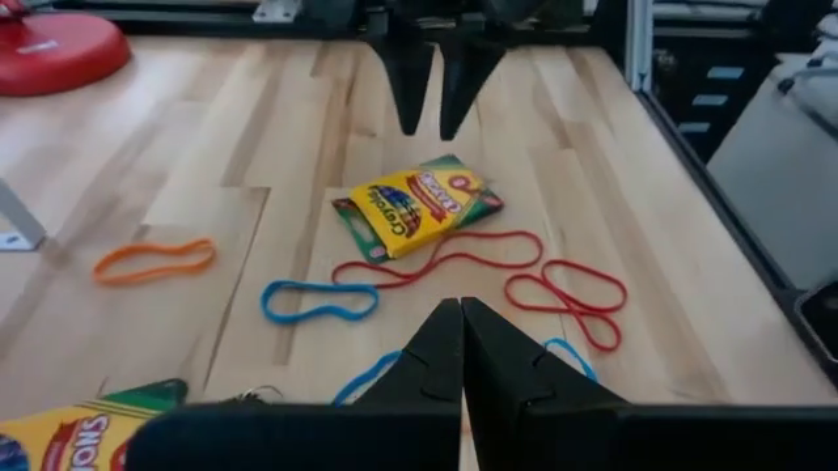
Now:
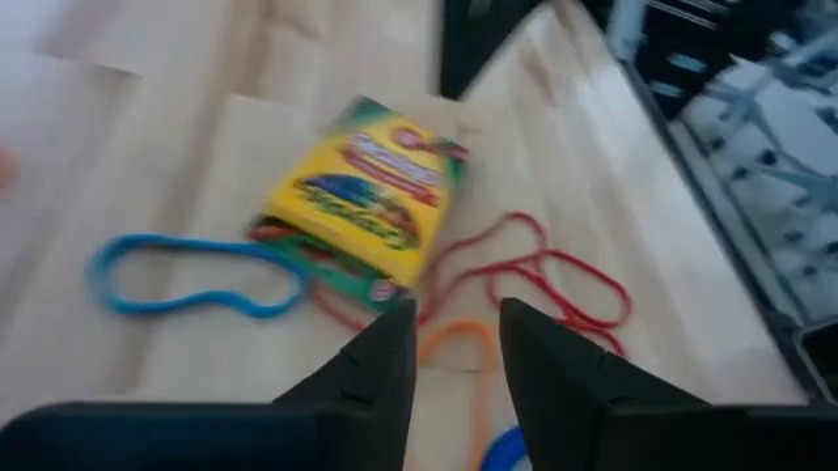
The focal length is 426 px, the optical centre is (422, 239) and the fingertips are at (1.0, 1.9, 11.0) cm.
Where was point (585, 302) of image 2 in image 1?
[585, 295]
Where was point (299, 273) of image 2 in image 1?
[373, 292]
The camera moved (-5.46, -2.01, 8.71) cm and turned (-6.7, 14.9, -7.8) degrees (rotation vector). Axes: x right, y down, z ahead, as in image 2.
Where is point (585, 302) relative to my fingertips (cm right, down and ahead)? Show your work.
Match in image 1: (585, 295)
Lens distortion: small
Corrected for the turn = (585, 295) rotated by (6.7, -14.9, 7.8) degrees = (461, 256)
Parallax in x = 461 − 585 = -124 px
Pixels from centre = 461 − 422 = 39 px
Depth = (focal length × move right − pixels from centre × move ahead) / parallax = (426 × (-5.46) − 39 × 8.71) / (-124) = (-2325.96 − 339.69) / (-124) = -2665.65 / (-124) = 21.5 cm
Right of the camera = (x − centre x) × depth / focal length = (585 − 422) × 21.5 / 426 = 8.2 cm
Down from the camera = (y − centre y) × depth / focal length = (302 − 239) × 21.5 / 426 = 3.2 cm
From the fingertips = (right, down, depth) − fingertips = (8.2, 3.2, 21.5) − (1.0, 1.9, 11.0) = (7.2, 1.3, 10.5) cm
Between the fingers? no
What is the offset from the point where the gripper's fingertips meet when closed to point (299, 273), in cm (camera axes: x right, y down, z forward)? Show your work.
Match in image 1: (373, 292)
Lens distortion: small
Corrected for the turn = (373, 292) rotated by (6.7, -14.9, 7.8) degrees = (252, 228)
Parallax in x = 252 − 299 = -47 px
Pixels from centre = 252 − 422 = -170 px
Depth = (focal length × move right − pixels from centre × move ahead) / parallax = (426 × (-5.46) − (-170) × 8.71) / (-47) = (-2325.96 − (-1480.7)) / (-47) = -845.26 / (-47) = 18.0 cm
Right of the camera = (x − centre x) × depth / focal length = (299 − 422) × 18.0 / 426 = -5.2 cm
Down from the camera = (y − centre y) × depth / focal length = (273 − 239) × 18.0 / 426 = 1.4 cm
From the fingertips = (right, down, depth) − fingertips = (-5.2, 1.4, 18.0) − (1.0, 1.9, 11.0) = (-6.2, -0.5, 7.0) cm
Between the fingers? no
